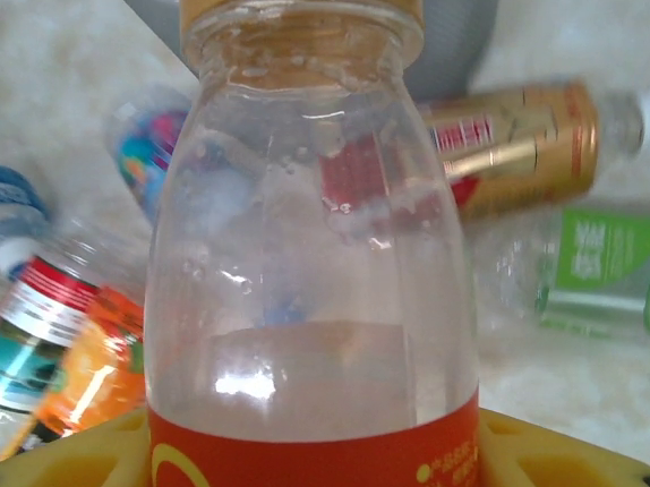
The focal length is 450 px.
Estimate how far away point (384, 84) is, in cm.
7.7
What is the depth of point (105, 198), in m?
0.364
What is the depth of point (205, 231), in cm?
6.8
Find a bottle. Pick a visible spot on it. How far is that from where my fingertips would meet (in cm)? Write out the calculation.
Where the fingertips would meet: pixel (320, 429), depth ≈ 9.3 cm
Bottle: pixel (524, 147), depth ≈ 21.6 cm
Ahead = object depth - fingertip depth = 21.6 - 9.3 = 12.3 cm
Right of the fingertips ≈ 10.1 cm
Down from the fingertips ≈ -9.0 cm
Distance = √(ahead² + right² + down²) = √(12.3² + 10.1² + (-9.0)²) = 18.3 cm
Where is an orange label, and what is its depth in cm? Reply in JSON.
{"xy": [411, 477], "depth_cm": 5.6}
